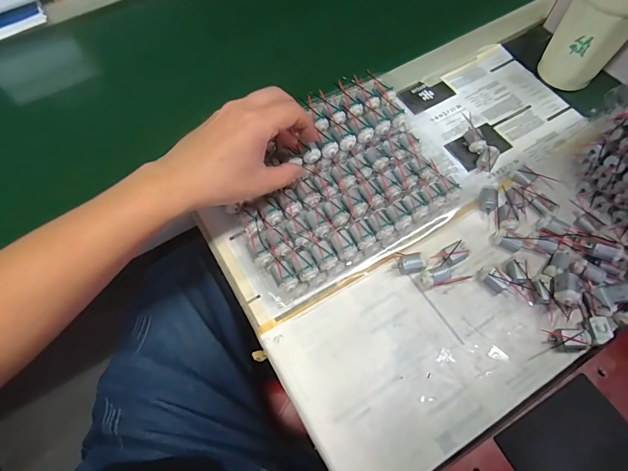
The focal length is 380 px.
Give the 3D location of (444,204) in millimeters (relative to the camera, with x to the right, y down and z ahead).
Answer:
(138, -33, 402)

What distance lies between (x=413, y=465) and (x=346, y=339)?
115mm

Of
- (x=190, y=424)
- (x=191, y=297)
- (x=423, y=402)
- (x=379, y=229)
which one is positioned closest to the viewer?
(x=423, y=402)

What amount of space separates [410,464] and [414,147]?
1.024 ft

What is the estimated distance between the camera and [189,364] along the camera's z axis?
1.551 ft

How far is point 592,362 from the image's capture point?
1.076 ft

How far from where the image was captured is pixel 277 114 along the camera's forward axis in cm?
31.7

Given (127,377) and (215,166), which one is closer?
(215,166)

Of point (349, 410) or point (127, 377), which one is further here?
point (127, 377)

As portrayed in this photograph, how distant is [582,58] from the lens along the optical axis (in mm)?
463

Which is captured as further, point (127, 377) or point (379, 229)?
point (127, 377)

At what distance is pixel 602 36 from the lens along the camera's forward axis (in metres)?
0.43

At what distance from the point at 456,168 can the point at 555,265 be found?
14.9 centimetres

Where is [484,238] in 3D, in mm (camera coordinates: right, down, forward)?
(184, 3, 410)

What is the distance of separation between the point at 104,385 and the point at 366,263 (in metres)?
0.34

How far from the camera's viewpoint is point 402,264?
15.05 inches

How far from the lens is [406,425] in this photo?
1.082 ft

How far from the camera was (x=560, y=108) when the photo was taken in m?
0.49

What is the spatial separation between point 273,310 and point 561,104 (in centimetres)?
45.5

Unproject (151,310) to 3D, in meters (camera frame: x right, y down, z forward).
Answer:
(-0.213, 0.098, 0.497)

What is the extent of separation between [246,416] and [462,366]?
0.872 ft

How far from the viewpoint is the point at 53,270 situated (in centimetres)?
28.0

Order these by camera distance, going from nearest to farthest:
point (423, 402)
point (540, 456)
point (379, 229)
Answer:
point (540, 456)
point (423, 402)
point (379, 229)
